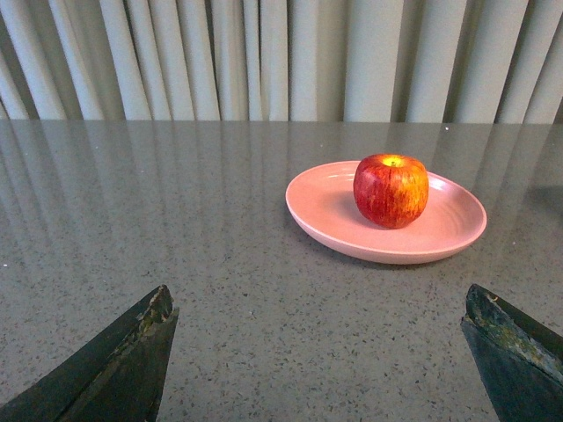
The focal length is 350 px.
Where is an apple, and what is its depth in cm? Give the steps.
Pixel: (391, 186)
Endpoints: (354, 191), (428, 191)
Apparent size = 428 − 354 = 74 px
Physical size ≈ 6.8 cm
Distance from the camera = focal length × physical size / apparent size = 350 × 6.8 / 74 = 32.2 cm
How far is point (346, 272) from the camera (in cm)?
29.4
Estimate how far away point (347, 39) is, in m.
0.66
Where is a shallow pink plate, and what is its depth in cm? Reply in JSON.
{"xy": [319, 197], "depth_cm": 39.6}
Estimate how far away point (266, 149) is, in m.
0.57
